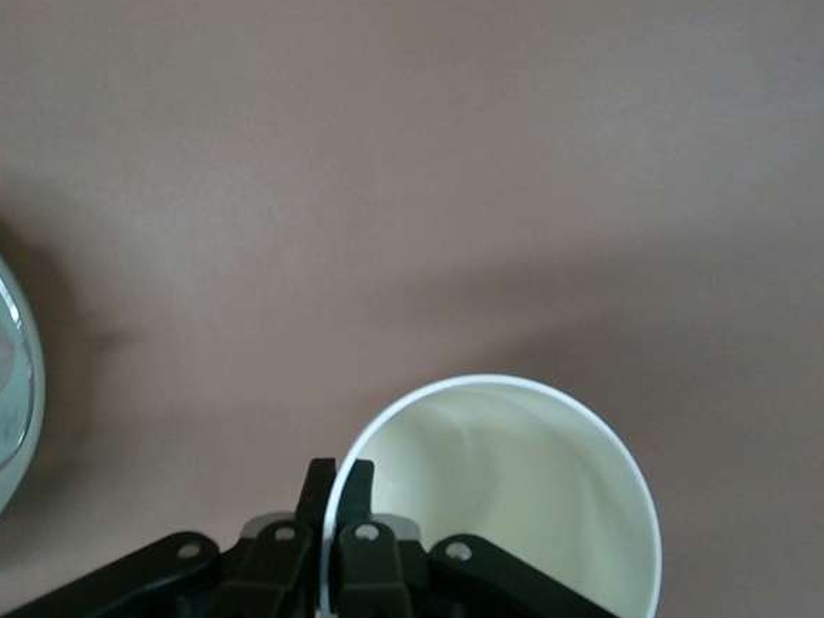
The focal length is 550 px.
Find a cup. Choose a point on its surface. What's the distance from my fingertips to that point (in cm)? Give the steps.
Where the fingertips would meet: pixel (339, 511), depth ~ 16.4 cm
Cup: pixel (500, 459), depth ~ 19.5 cm
Ahead = object depth - fingertip depth = 19.5 - 16.4 = 3.1 cm
Right of the fingertips ~ 5.5 cm
Down from the fingertips ~ -0.7 cm
Total distance = sqrt(ahead**2 + right**2 + down**2) = sqrt(3.1**2 + 5.5**2 + (-0.7)**2) = 6.4 cm
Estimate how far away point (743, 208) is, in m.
0.334
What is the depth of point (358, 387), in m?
0.343
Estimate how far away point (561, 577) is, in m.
0.166
